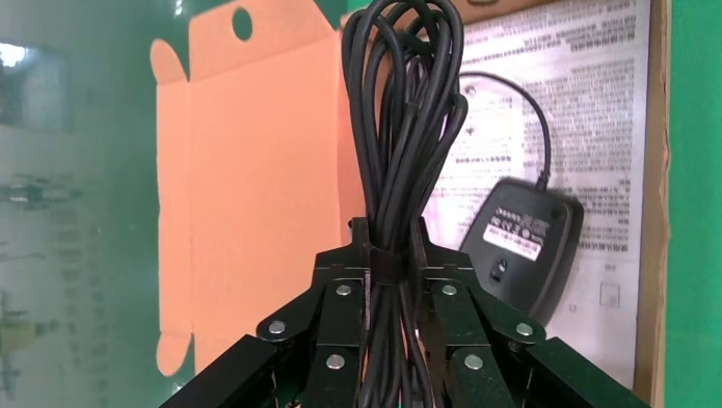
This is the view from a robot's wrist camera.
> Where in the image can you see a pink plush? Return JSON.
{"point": null}
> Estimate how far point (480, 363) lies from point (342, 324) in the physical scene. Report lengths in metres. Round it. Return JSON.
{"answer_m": 0.03}
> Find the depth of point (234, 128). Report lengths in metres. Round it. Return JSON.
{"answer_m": 0.38}
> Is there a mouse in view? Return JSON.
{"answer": true}
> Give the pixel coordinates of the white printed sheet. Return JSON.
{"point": [586, 96]}
